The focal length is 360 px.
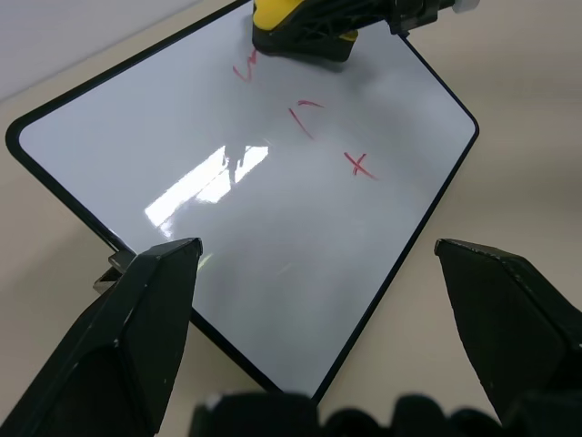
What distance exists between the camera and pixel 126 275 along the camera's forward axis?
0.071 metres

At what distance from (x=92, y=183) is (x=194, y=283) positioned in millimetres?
74

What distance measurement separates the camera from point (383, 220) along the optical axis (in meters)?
0.219

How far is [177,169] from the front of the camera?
16.6cm

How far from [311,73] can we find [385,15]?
0.053 metres

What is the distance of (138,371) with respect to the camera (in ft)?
0.207

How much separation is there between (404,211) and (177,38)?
166mm

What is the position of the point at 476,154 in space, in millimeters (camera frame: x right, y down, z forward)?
(148, -52, 283)

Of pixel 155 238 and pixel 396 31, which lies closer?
pixel 155 238

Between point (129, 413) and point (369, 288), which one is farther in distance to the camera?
point (369, 288)

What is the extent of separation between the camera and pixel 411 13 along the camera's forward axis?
19.9 cm

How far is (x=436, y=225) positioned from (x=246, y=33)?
17.5 cm

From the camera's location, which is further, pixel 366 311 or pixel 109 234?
pixel 366 311

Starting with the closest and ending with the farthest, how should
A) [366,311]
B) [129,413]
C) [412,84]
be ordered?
[129,413]
[366,311]
[412,84]

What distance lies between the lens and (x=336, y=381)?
0.613 feet

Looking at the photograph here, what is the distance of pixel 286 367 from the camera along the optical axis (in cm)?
16.2

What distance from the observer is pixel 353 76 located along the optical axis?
245mm

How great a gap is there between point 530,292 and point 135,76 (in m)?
0.177

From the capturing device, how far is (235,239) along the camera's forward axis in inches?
6.72

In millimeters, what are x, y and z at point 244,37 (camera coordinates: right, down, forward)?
(-28, -108, 211)

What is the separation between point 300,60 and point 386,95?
0.070 metres

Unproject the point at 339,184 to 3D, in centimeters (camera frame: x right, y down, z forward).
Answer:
(2.9, -2.1, 21.3)

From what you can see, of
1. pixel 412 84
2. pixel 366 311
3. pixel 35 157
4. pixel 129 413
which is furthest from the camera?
pixel 412 84
